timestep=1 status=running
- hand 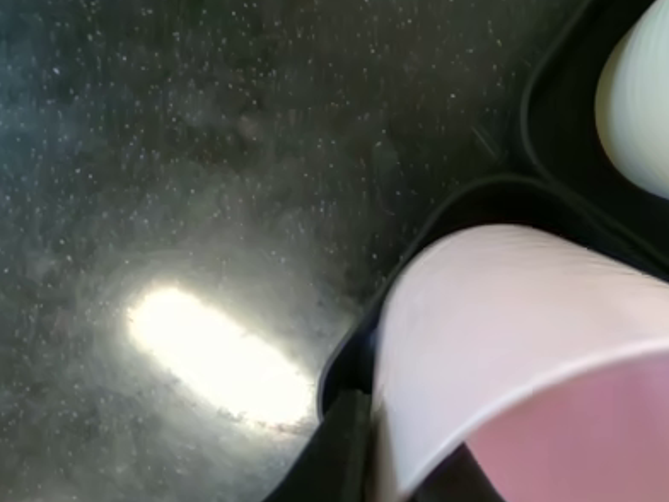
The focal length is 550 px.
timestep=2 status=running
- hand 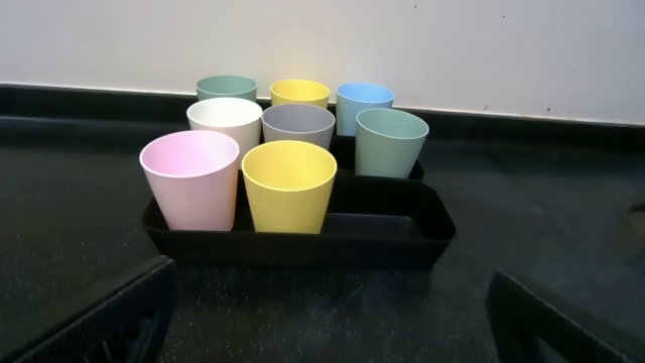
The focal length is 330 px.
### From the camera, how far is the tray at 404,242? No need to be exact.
28 cm

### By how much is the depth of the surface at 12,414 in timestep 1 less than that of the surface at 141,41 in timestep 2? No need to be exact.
28 cm

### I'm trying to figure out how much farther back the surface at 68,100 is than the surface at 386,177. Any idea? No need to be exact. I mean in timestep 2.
17 cm

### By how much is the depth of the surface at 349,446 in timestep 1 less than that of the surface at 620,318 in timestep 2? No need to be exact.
20 cm

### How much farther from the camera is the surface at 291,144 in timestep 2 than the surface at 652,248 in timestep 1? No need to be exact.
13 cm

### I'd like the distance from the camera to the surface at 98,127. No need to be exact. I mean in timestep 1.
19 cm

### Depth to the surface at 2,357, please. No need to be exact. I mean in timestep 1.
19 cm

